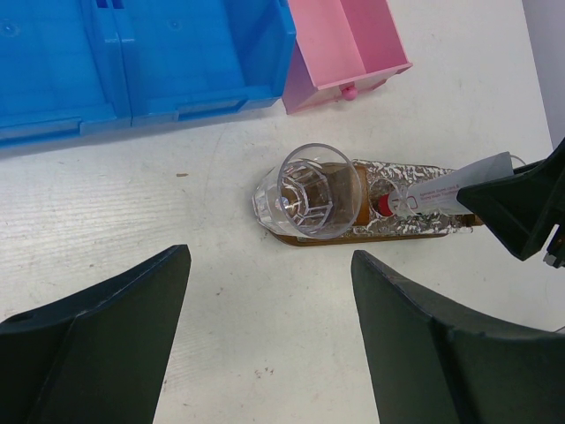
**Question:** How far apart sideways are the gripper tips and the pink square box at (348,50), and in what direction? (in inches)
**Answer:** Right 3.6 inches

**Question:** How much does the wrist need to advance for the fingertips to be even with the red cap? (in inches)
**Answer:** Approx. 5.9 inches

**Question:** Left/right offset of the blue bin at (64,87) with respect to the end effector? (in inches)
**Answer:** Left 8.0 inches

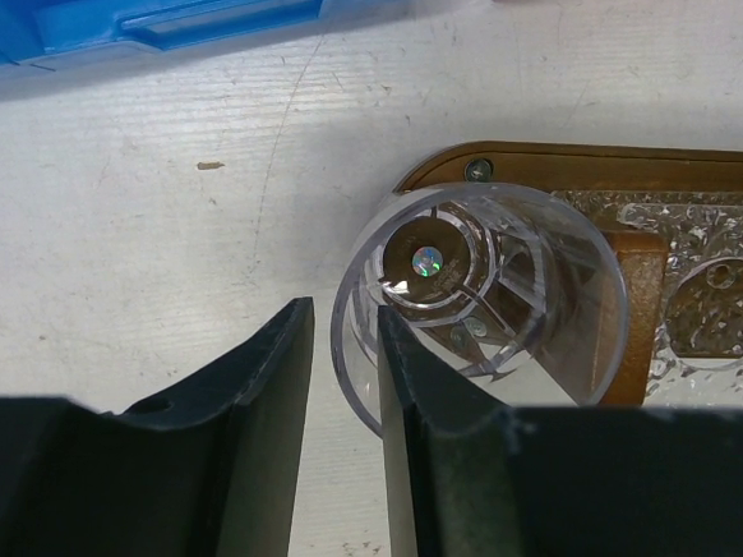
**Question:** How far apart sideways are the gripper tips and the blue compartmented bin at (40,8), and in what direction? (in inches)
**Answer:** Left 4.2 inches

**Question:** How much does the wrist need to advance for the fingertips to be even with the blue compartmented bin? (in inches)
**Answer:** Approx. 3.6 inches

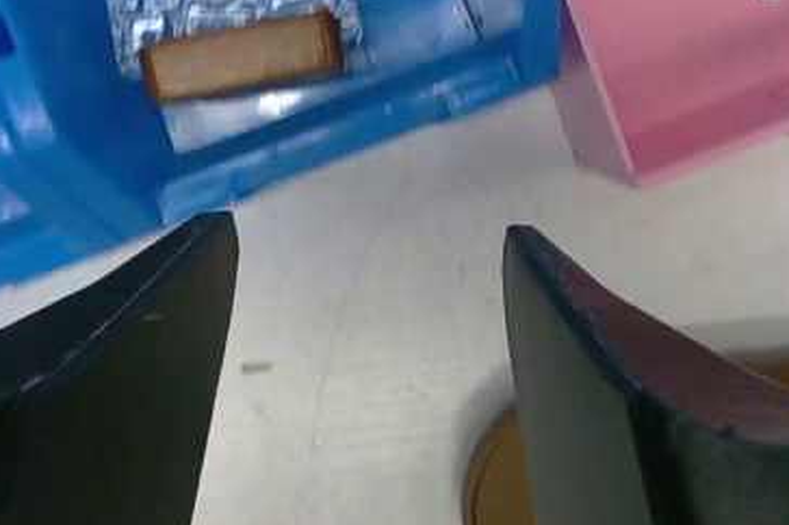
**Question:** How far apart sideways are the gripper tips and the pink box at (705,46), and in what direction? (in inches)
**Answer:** Right 4.9 inches

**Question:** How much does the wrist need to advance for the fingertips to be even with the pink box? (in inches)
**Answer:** Approx. 6.4 inches

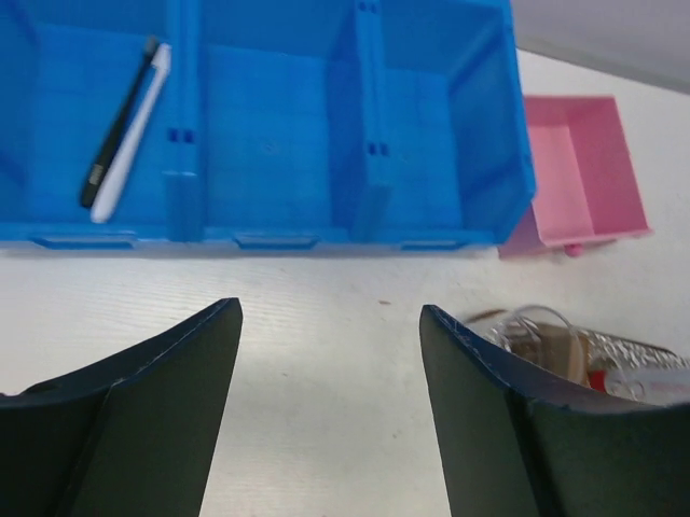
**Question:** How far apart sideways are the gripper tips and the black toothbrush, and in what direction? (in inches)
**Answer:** Left 8.3 inches

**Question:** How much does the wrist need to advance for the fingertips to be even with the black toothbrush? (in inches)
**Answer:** Approx. 9.6 inches

